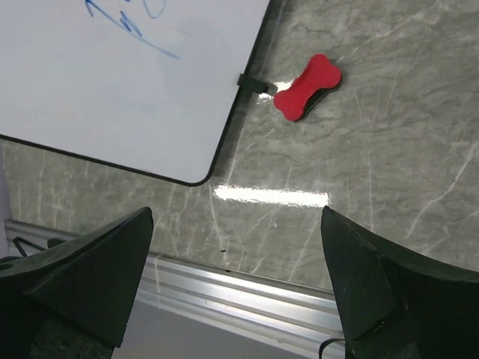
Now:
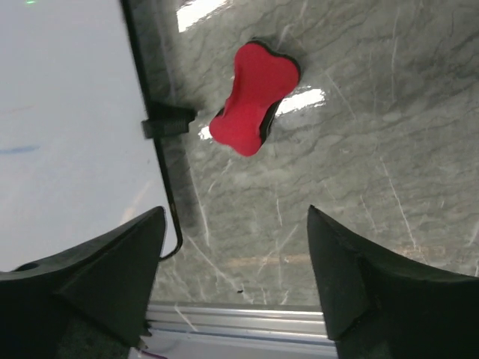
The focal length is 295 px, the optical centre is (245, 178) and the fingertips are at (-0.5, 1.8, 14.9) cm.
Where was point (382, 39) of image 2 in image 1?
[389, 78]
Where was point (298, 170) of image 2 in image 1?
[314, 147]
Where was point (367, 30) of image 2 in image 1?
[383, 71]
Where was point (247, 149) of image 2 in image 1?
[293, 115]
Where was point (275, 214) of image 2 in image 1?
[285, 179]
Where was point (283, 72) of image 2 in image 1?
[333, 74]
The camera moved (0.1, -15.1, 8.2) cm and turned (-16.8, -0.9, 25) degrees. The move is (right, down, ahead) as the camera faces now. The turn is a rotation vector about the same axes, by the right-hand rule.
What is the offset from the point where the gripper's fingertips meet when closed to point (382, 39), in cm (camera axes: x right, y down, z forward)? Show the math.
Same point in image 1: (389, 78)
Lens distortion: small
With the camera's turn undone = (389, 78) rotated by (16.8, 0.9, -25) degrees = (335, -100)
Parallax in y = -100 − 39 = -139 px
Pixels from centre = -100 − 178 = -278 px
Depth = (focal length × move down − pixels from centre × move ahead) ÷ parallax = (295 × (-15.1) − (-278) × 8.2) ÷ (-139) = (-4454.5 − (-2279.6)) ÷ (-139) = -2174.9 ÷ (-139) = 15.6 cm
Right of the camera = (x − centre x) × depth ÷ focal length = (382 − 245) × 15.6 ÷ 295 = 7.2 cm
Down from the camera = (y − centre y) × depth ÷ focal length = (39 − 178) × 15.6 ÷ 295 = -7.4 cm
From the fingertips = (right, down, depth) − fingertips = (7.2, -7.4, 15.6) − (-0.5, 1.8, 14.9) = (7.7, -9.2, 0.7) cm
Between the fingers? no
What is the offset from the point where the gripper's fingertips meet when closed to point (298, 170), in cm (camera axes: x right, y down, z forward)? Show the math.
Same point in image 1: (314, 147)
Lens distortion: small
With the camera's turn undone = (314, 147) rotated by (16.8, 0.9, -25) degrees = (284, 25)
Parallax in y = 25 − 170 = -145 px
Pixels from centre = 25 − 178 = -153 px
Depth = (focal length × move down − pixels from centre × move ahead) ÷ parallax = (295 × (-15.1) − (-153) × 8.2) ÷ (-145) = (-4454.5 − (-1254.6)) ÷ (-145) = -3199.9 ÷ (-145) = 22.1 cm
Right of the camera = (x − centre x) × depth ÷ focal length = (298 − 245) × 22.1 ÷ 295 = 4.0 cm
Down from the camera = (y − centre y) × depth ÷ focal length = (170 − 178) × 22.1 ÷ 295 = -0.6 cm
From the fingertips = (right, down, depth) − fingertips = (4.0, -0.6, 22.1) − (-0.5, 1.8, 14.9) = (4.5, -2.4, 7.2) cm
Between the fingers? no
